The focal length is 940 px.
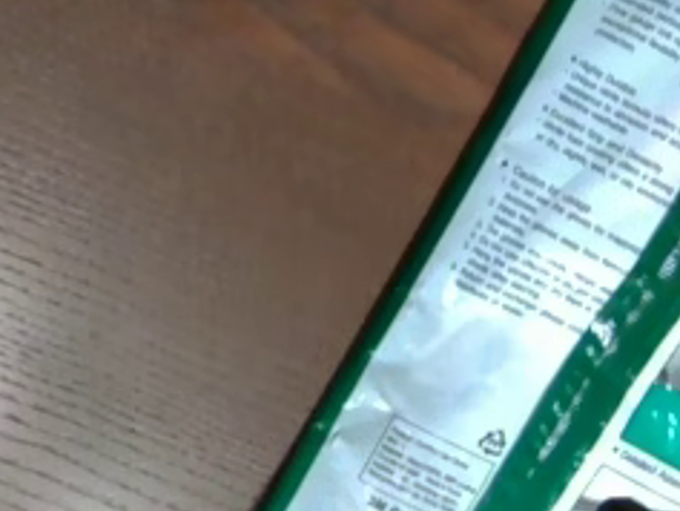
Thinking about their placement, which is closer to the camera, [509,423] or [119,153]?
[119,153]

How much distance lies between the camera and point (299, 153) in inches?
10.47

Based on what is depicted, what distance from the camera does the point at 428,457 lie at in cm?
28.3

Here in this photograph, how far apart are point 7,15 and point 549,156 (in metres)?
0.154

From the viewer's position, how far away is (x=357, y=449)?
28.0 centimetres

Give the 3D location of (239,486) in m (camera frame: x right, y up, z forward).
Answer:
(-0.032, -0.071, 0.287)

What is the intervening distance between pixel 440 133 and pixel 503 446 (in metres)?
0.093

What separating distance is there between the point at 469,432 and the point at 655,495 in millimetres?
59

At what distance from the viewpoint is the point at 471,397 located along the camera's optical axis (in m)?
0.282

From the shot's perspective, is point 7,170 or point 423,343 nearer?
point 7,170

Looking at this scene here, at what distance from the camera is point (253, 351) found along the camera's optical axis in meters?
0.277

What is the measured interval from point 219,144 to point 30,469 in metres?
0.113

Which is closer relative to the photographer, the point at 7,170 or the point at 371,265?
the point at 7,170

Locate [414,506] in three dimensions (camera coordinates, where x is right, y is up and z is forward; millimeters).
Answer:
(21, -74, 285)

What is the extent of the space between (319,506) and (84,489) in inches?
2.80

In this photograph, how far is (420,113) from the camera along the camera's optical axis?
0.886 feet

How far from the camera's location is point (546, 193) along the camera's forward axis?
0.893 feet

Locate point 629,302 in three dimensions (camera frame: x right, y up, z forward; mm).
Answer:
(80, -13, 280)

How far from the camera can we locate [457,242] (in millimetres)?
273

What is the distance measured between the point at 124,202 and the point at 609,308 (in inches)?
5.54

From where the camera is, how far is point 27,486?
0.274m
